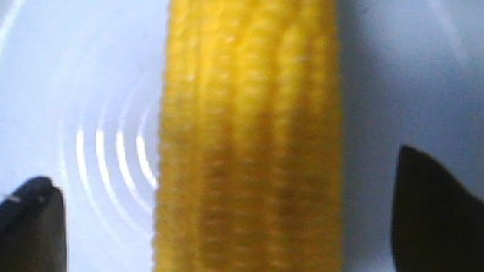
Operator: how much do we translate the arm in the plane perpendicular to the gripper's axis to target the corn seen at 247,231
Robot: right 0.3 cm, then down 1.2 cm
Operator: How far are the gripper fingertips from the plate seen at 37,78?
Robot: about 10.4 cm
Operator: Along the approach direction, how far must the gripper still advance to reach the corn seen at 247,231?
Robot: about 1.2 cm
